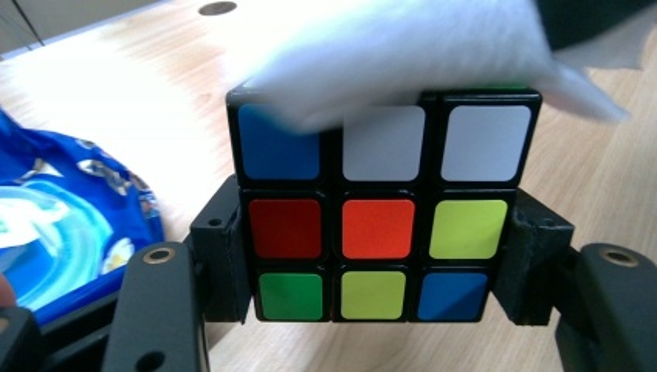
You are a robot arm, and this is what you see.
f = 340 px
the point at (496,118)–the puzzle cube near (383,206) distance: 0.028 m
camera range to the puzzle cube near (383,206): 0.073 m
the point at (462,347) z-depth: 0.139 m
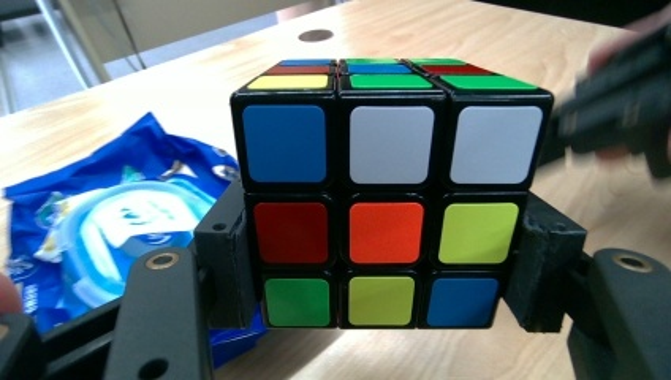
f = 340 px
the point at (548,312)–the cube near (388,193) distance: 0.040 m
camera range to the cube near (388,193): 0.069 m
the point at (128,124) z-depth: 0.333 m
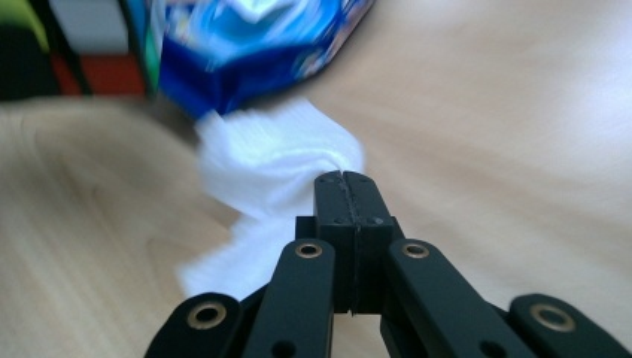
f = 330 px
the white wipe near (269,160)–the point at (392,35) distance: 0.140 m
camera range to the white wipe near (269,160): 0.153 m
the point at (495,17) z-depth: 0.218 m
